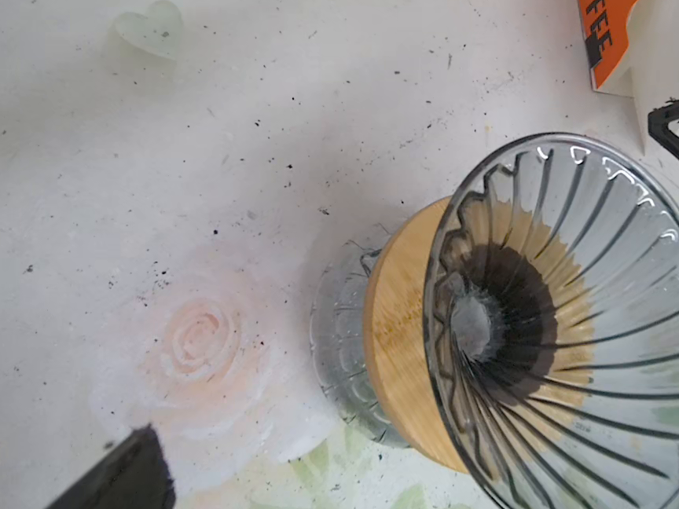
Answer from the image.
Measure the point at x=134, y=505 to the point at x=85, y=258, straight line. (Unit: centimetres) -> approx 20.6 centimeters
Camera distance of the point at x=85, y=258? (Unit: centimetres) -> Estimated at 27.9 centimeters.
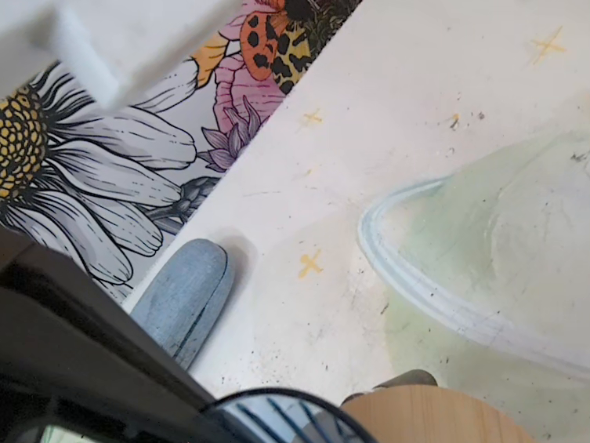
Measure the point at x=287, y=257 to the point at x=47, y=169, straight line. (Unit: centimetres) -> approx 22.5 centimeters
Camera distance of the point at x=47, y=169? (Unit: centimetres) -> Estimated at 51.6 centimeters.
